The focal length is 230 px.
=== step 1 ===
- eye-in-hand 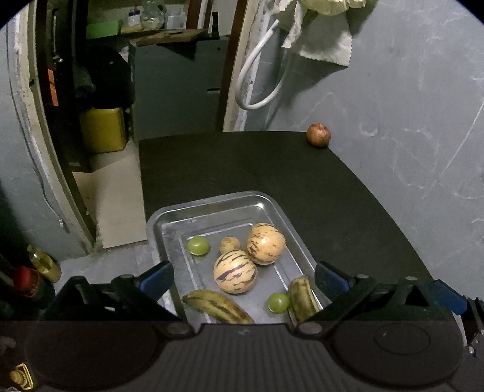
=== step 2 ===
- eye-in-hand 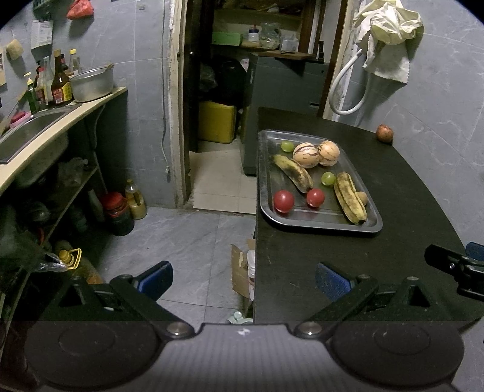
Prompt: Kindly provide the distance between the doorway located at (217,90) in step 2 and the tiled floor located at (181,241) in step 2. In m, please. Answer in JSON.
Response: {"result_m": 1.250}

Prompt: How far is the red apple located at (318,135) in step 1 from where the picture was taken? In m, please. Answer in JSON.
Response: {"result_m": 0.521}

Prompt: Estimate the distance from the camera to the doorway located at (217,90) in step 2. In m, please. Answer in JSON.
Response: {"result_m": 1.651}

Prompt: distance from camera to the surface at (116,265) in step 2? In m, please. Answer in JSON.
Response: {"result_m": 0.996}

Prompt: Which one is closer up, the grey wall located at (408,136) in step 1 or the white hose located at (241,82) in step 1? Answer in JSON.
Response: {"result": "grey wall"}

